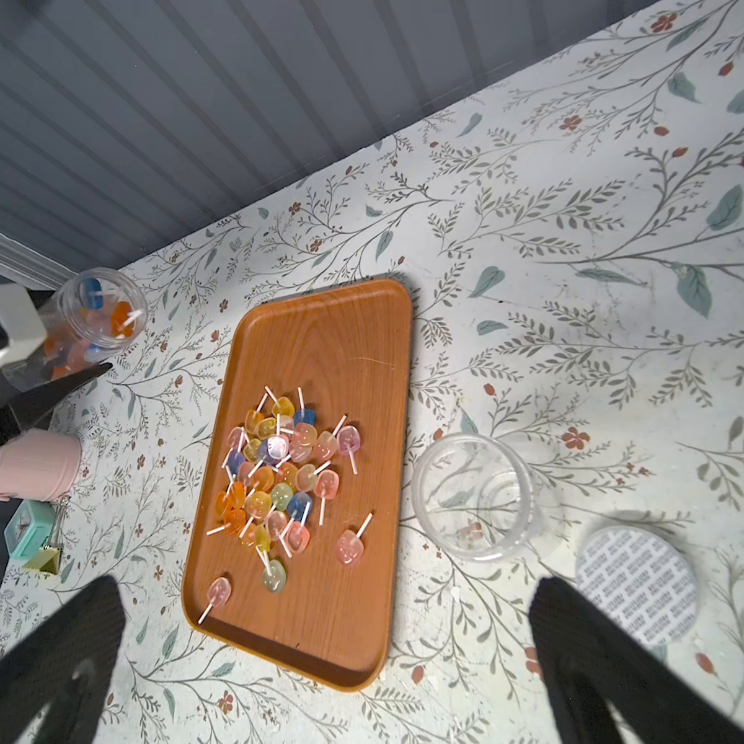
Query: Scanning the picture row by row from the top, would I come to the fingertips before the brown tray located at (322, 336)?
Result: no
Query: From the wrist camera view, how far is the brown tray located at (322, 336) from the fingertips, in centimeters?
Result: ~33.0 centimeters
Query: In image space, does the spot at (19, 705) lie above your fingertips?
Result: no
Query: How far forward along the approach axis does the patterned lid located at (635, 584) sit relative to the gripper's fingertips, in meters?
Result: ~0.090 meters
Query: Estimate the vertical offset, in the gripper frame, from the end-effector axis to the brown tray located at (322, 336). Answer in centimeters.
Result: down: 7.3 centimeters
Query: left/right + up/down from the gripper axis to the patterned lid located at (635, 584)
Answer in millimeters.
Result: right: 161 millimeters and down: 110 millimeters
